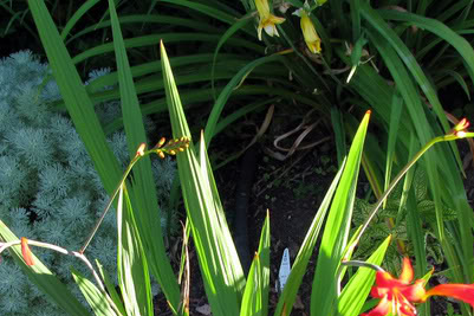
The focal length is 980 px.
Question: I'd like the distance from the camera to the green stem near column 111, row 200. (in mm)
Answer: I'd estimate 688 mm.

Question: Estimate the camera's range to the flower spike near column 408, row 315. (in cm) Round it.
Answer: I'd say 58 cm.

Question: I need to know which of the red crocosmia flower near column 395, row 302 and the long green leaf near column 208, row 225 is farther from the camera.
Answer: The long green leaf.

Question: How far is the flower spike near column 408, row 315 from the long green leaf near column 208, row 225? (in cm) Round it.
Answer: It comes to 20 cm.

